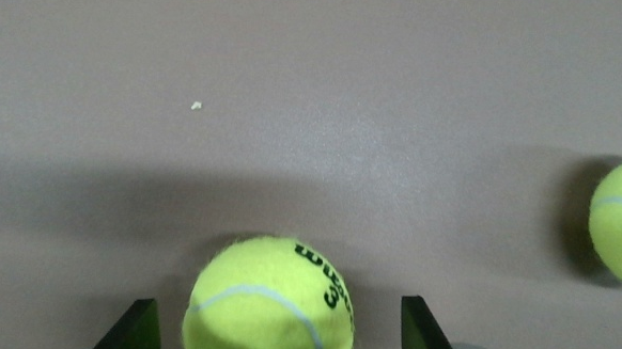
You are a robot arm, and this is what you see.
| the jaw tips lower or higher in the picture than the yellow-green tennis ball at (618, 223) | lower |
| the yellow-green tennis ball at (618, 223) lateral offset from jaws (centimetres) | right by 14.4 |
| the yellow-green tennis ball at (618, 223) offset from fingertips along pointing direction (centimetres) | 1.4 |
